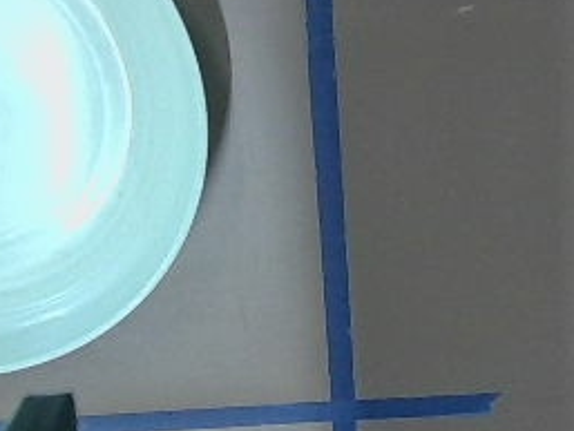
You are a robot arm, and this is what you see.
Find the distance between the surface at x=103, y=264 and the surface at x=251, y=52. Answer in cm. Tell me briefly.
Estimated: 9.5 cm.
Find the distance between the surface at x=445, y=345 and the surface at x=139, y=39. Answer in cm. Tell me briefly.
Estimated: 17.0 cm.
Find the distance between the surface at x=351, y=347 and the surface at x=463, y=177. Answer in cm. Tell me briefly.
Estimated: 8.3 cm.
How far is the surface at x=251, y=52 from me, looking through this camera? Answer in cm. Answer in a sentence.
I'd estimate 36.6 cm.
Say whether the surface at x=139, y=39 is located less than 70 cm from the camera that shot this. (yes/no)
Yes.
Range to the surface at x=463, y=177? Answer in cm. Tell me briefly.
38.4 cm or so.
